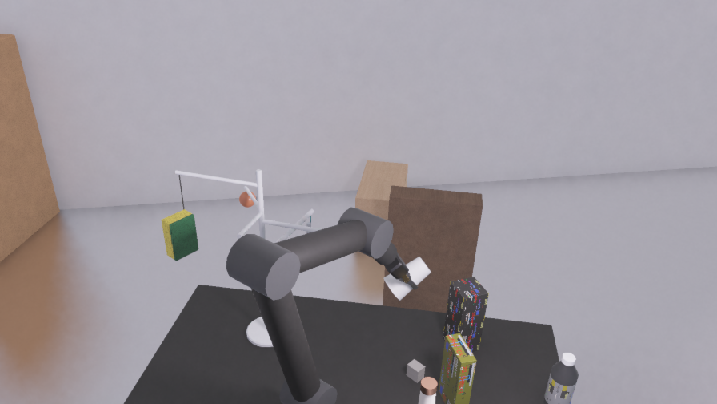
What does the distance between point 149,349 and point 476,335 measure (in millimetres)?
1679

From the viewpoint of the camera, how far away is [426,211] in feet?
8.481

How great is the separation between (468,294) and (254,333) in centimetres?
59.0

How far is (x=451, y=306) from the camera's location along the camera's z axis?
5.051 ft

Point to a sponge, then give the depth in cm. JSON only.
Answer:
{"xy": [180, 235], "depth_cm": 135.3}

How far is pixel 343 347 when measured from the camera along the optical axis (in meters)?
1.580

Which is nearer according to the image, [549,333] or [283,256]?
[283,256]

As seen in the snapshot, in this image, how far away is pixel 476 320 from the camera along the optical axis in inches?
59.89

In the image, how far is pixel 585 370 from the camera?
2586 mm

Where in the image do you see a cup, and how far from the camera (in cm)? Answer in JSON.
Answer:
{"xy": [416, 276], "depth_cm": 149.8}

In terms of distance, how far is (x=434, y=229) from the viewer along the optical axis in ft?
8.611

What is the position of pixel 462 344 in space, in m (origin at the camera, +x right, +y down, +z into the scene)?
(0.239, 0.328, 1.346)

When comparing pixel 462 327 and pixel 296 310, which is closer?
pixel 296 310

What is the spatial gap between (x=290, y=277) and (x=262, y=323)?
0.683m

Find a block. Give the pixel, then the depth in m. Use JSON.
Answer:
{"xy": [415, 370], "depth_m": 1.462}

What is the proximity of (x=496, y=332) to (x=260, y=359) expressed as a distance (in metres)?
0.660

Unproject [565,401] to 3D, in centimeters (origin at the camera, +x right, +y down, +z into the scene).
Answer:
(49.2, 47.5, 138.7)

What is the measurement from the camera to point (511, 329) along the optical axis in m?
1.664

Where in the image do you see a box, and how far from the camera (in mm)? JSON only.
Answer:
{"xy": [466, 311], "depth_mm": 1491}

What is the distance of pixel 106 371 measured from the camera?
8.203 feet

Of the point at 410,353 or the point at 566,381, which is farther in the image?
the point at 410,353
